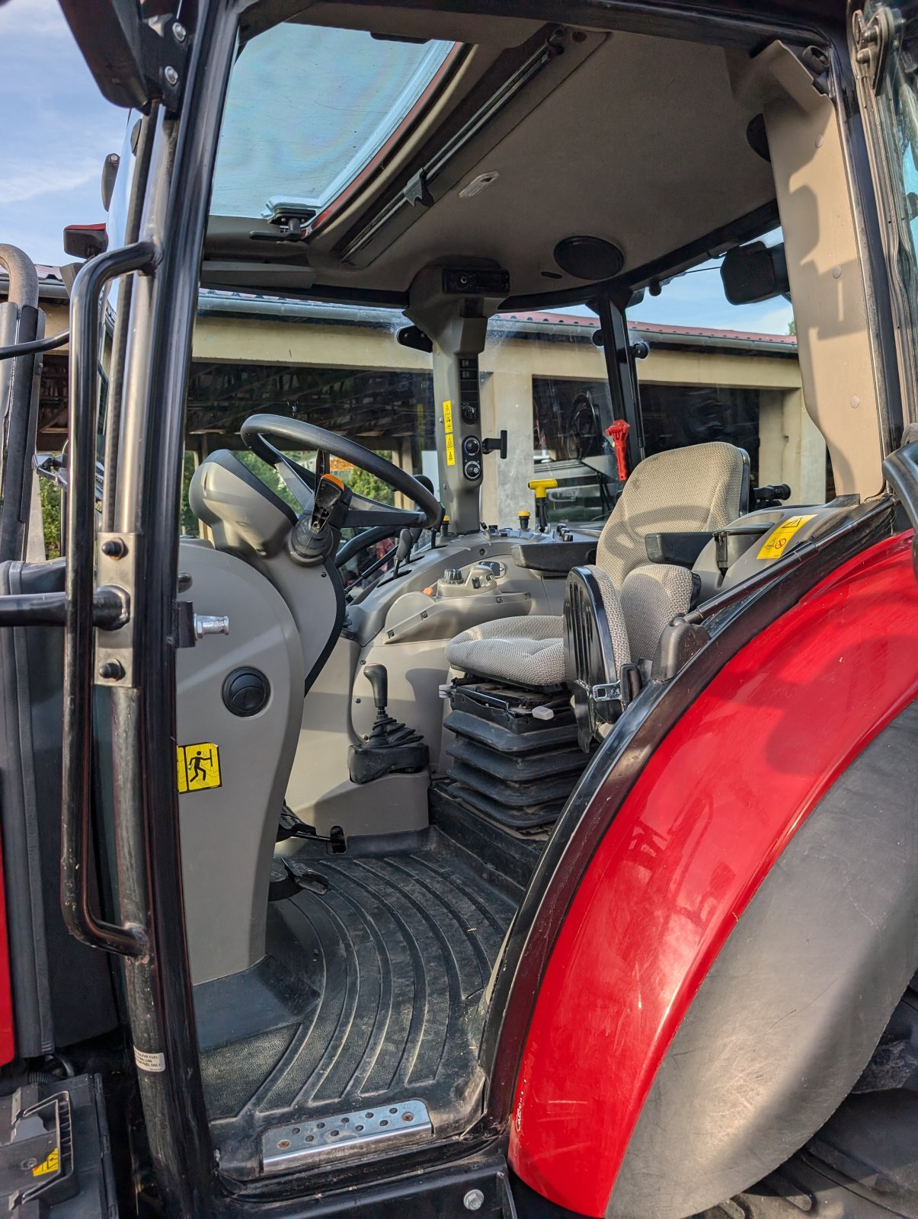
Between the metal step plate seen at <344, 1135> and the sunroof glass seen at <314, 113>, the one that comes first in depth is the metal step plate.
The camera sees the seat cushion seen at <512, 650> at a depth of 292 cm.
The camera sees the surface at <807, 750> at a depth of 184 cm.
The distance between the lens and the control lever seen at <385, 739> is 329 cm.
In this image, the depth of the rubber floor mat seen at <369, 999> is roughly 238 cm.
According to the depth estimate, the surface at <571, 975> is 192 cm from the camera.
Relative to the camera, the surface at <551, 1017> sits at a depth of 194 cm.
